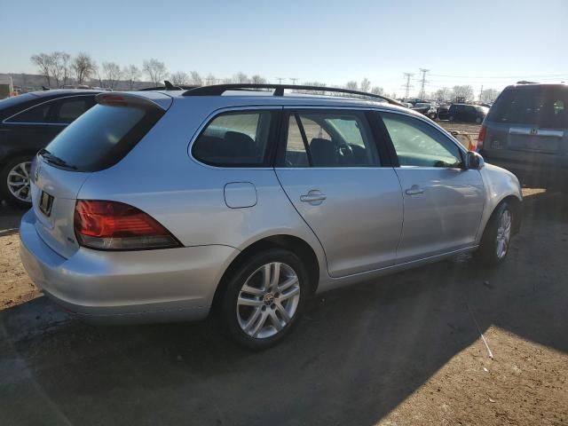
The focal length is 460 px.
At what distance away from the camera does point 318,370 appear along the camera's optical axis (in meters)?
2.94

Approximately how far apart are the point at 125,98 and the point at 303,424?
223 centimetres

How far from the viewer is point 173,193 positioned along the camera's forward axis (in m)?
2.53

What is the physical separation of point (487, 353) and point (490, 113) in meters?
5.25

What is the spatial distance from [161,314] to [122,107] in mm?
1335

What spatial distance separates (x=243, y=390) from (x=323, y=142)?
179cm

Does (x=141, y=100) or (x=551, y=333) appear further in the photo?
(x=551, y=333)

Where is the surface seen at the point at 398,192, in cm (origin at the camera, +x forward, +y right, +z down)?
(356, 89, -16)

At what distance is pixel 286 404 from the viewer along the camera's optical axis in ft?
8.57

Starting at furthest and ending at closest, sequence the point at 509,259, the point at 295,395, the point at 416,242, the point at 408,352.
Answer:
the point at 509,259 → the point at 416,242 → the point at 408,352 → the point at 295,395

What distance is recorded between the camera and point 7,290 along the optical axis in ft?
12.6

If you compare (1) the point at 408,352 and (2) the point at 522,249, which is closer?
(1) the point at 408,352

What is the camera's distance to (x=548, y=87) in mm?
6859

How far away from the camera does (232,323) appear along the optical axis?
2.90 m

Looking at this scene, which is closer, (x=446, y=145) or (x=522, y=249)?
(x=446, y=145)

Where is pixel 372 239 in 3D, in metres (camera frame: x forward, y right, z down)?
(3.47, 0.67, 0.20)

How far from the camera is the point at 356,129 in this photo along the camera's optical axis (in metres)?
3.62

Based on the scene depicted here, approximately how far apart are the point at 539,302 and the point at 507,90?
4.32 meters

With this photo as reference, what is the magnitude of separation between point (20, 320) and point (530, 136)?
682 cm

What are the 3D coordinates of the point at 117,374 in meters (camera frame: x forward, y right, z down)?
(2.81, -1.02, 0.98)

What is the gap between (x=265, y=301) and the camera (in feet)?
9.97

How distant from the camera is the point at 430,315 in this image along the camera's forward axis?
376cm

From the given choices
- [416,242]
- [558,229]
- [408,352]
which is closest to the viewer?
[408,352]
